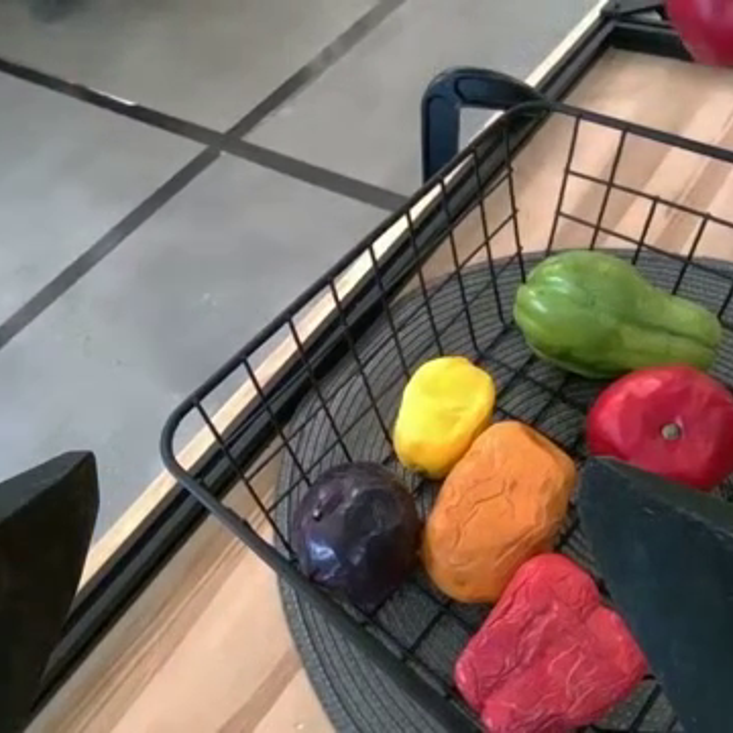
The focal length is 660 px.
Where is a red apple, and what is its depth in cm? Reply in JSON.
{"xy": [666, 424], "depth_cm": 30.0}
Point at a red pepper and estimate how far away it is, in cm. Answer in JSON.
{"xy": [548, 642], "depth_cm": 25.9}
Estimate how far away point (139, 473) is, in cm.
140.8
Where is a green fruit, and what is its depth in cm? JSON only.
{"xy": [611, 316], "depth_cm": 34.1}
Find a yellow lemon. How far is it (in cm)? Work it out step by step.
Location: (444, 408)
Edges: (404, 465), (474, 365)
Size in pixels = √((474 - 404)² + (465 - 365)²) = 122 px
Real size ≈ 6.6 cm
Distance from the camera = focal length × real size / size in pixels = 660 × 6.6 / 122 = 35.7 cm
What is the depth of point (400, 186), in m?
1.800
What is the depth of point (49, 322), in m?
1.746
